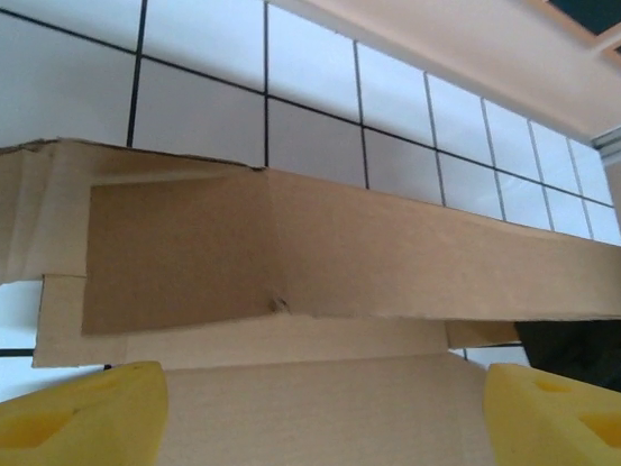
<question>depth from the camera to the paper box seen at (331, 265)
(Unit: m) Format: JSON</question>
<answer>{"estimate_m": 0.150}</answer>
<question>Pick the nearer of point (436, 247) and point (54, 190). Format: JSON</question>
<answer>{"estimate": "point (54, 190)"}</answer>
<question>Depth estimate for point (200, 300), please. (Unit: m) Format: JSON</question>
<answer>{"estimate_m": 0.133}</answer>
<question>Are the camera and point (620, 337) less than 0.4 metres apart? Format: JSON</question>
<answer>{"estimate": true}</answer>
